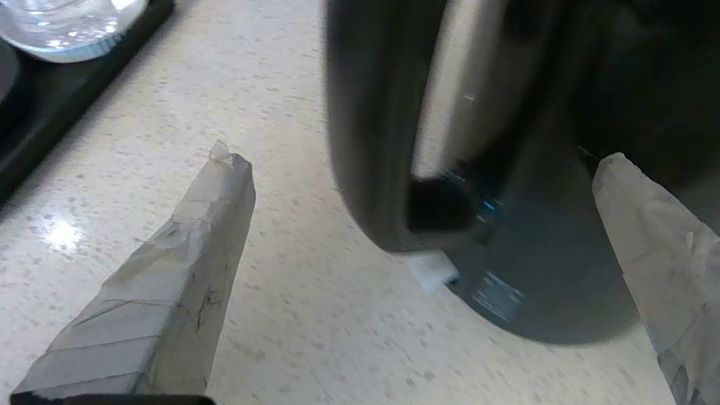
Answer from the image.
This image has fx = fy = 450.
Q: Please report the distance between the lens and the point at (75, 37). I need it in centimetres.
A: 31.8 cm.
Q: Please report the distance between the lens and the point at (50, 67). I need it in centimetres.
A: 32.5 cm.
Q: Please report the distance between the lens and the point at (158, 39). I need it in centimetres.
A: 35.2 cm.
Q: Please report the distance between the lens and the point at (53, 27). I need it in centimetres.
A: 31.2 cm.
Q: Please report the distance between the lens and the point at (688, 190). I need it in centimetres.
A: 11.0 cm.
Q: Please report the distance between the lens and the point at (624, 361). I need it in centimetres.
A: 19.5 cm.
